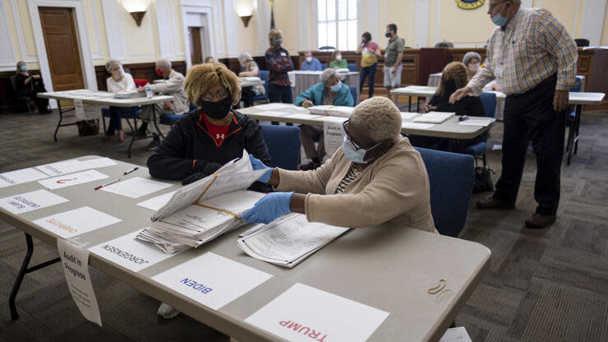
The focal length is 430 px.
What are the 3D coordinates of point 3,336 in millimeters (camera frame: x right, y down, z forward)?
(-1376, 759, 1962)

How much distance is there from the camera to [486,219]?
312 centimetres

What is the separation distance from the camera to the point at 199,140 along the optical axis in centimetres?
209

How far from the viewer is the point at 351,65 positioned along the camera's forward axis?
27.9 feet

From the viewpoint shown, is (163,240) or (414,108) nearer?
(163,240)

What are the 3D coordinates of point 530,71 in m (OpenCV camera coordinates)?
(1.42, -0.63, 2.69)

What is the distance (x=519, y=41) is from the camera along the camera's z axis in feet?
8.79

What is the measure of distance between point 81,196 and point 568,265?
2.53 m

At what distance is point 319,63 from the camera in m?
8.66

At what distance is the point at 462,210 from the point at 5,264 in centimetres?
268

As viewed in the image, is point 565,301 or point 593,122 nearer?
point 565,301

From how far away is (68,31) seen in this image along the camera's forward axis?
365 inches

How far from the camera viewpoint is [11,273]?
254 cm

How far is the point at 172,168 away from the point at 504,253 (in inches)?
79.1

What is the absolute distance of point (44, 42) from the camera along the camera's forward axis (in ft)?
29.6

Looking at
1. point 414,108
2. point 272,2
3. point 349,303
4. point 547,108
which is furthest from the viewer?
point 272,2

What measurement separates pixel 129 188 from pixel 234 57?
10.7m

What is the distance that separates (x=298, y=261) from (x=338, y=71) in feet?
23.0

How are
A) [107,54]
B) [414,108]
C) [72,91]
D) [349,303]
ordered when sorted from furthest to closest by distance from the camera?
[107,54] > [414,108] > [72,91] > [349,303]

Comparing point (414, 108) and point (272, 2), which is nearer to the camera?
point (414, 108)

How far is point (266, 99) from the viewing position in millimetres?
7512

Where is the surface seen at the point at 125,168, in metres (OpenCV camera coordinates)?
(-0.85, -0.01, 2.03)

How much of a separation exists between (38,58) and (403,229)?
32.3 ft
